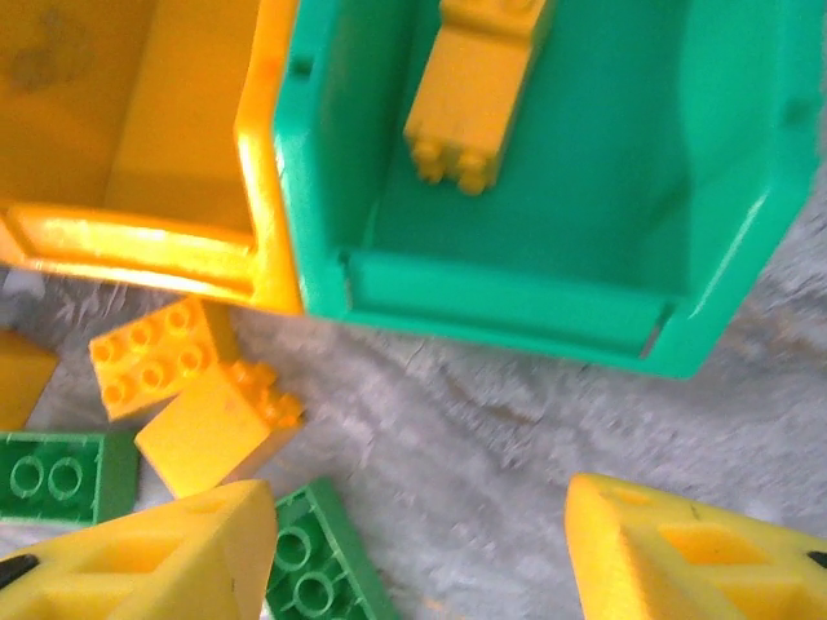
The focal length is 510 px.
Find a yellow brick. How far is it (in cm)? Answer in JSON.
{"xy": [472, 91], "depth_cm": 16.2}
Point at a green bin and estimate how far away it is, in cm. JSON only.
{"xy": [724, 168], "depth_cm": 12.8}
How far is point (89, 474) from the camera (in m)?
0.18
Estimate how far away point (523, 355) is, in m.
0.18
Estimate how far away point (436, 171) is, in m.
0.18
